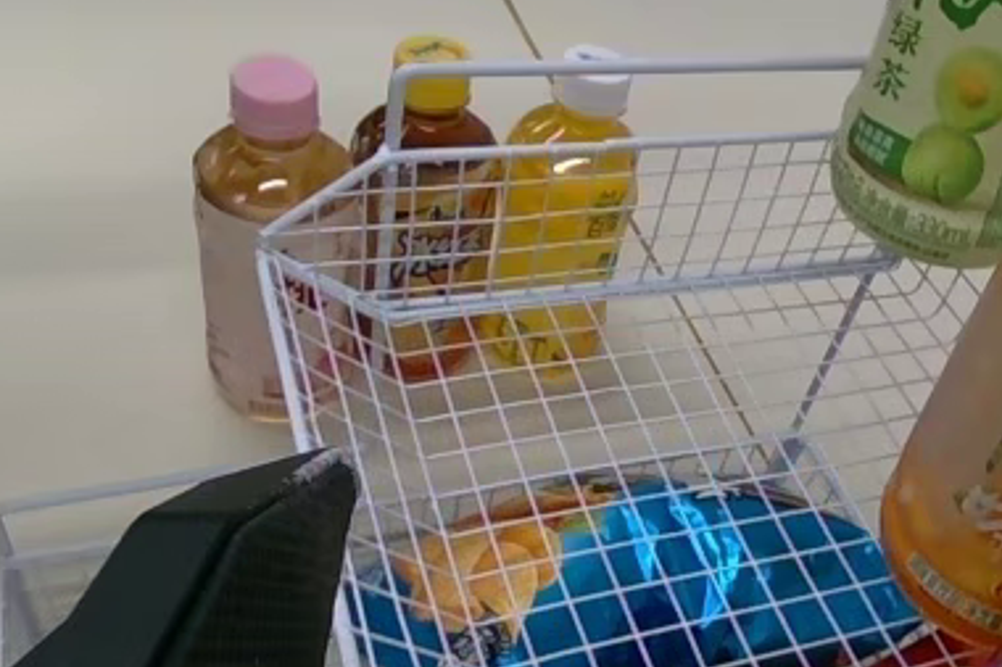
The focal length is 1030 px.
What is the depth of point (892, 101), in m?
0.25
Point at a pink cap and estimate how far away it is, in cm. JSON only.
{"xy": [272, 88], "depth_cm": 37.3}
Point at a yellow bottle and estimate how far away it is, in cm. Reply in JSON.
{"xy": [565, 201], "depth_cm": 43.5}
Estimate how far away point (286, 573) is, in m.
0.08
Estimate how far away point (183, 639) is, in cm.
6.5
